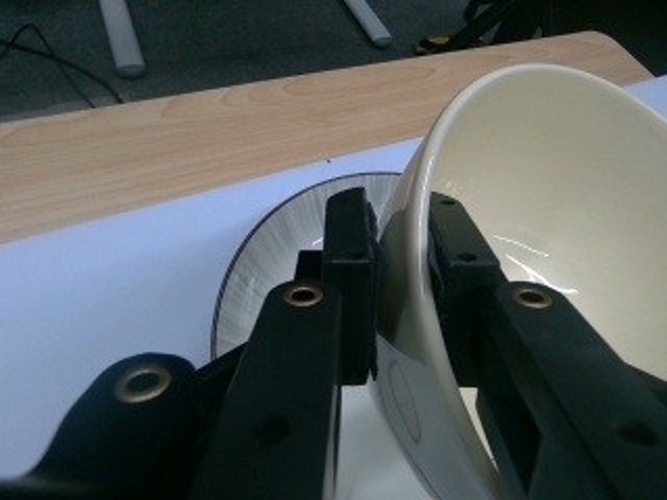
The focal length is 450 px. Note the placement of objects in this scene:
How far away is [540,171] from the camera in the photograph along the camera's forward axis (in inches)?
5.14

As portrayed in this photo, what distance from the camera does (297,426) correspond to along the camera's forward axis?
1.86 inches

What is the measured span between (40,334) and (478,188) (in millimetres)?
193

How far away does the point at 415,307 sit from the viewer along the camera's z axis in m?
0.075

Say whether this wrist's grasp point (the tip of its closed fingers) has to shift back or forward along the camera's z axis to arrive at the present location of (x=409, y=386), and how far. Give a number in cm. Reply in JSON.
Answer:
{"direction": "back", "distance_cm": 2.6}

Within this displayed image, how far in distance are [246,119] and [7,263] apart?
0.553 ft

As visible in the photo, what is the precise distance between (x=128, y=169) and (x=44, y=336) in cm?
11.6

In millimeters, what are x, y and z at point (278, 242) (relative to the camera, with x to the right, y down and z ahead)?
(-26, -4, 223)

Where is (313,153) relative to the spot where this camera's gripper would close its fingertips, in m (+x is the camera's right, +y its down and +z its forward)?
(-0.024, -0.062, 0.208)

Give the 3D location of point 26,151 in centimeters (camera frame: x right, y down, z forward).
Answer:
(-18.1, -5.9, 27.6)

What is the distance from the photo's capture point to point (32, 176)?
0.879ft

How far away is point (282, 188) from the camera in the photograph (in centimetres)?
26.7

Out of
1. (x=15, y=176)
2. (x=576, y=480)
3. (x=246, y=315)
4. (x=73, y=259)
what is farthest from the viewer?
(x=15, y=176)

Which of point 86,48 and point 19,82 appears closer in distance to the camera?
point 19,82

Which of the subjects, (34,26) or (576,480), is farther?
(34,26)

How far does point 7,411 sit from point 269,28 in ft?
4.829

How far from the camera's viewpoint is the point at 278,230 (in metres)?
0.222

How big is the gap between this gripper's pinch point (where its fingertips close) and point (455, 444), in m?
0.052

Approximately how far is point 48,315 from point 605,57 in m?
0.530

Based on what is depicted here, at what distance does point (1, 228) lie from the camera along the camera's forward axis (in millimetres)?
248

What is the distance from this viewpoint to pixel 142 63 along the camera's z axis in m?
1.214

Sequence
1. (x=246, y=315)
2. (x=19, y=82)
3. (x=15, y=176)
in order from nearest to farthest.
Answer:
(x=246, y=315), (x=15, y=176), (x=19, y=82)

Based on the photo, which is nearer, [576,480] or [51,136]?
[576,480]

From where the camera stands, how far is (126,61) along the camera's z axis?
1.204m

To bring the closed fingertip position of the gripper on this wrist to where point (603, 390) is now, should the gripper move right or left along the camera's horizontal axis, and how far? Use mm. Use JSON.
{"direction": "right", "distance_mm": 18}

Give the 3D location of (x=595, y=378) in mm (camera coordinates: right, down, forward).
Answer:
(29, 14, 48)

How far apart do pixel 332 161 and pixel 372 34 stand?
1363 millimetres
